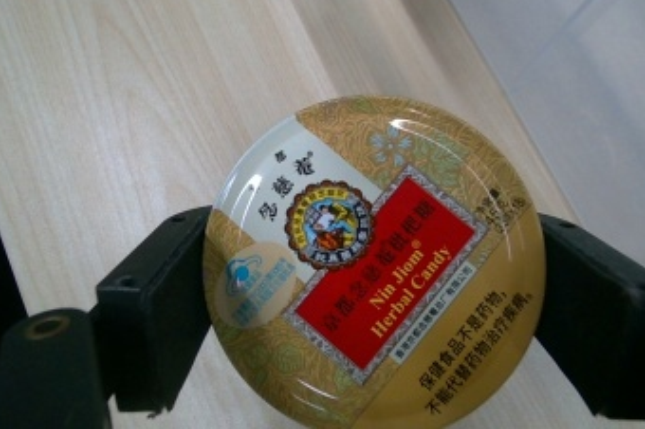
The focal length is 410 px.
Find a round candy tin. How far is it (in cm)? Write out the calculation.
Position in the image: (376, 253)
Endpoints: (205, 261), (543, 261)
Span in pixels = 543 - 205 = 338 px
Physical span ≈ 6.0 cm
Distance from the camera = focal length · physical span / span in pixels = 410 · 6.0 / 338 = 7.3 cm
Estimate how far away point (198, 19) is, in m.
0.18
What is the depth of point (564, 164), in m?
0.17
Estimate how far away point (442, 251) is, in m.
0.07
